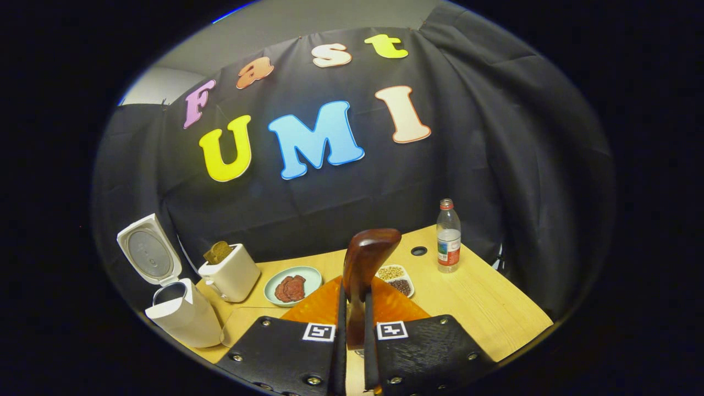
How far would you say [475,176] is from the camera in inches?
24.09

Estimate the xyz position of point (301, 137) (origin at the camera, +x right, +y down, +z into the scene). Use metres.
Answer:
(-0.227, -0.317, 0.709)

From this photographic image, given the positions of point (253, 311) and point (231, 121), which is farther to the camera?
point (231, 121)

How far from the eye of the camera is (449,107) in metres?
0.596

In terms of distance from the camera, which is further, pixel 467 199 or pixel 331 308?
pixel 467 199

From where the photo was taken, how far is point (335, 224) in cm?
78.6

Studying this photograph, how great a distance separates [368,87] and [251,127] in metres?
0.599

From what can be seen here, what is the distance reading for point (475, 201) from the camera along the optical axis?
0.631 m

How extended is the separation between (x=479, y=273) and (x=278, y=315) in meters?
0.555

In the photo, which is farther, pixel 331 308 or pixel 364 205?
pixel 364 205

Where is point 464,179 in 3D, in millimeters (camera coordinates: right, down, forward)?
(477, -104, 649)

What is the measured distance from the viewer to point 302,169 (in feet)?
2.420

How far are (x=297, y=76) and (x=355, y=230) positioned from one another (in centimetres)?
91.9

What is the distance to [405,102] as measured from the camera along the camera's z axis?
0.659m

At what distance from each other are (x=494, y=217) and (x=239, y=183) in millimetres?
1180

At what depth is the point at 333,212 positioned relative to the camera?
773 mm

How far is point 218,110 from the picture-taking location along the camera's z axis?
64.4 centimetres
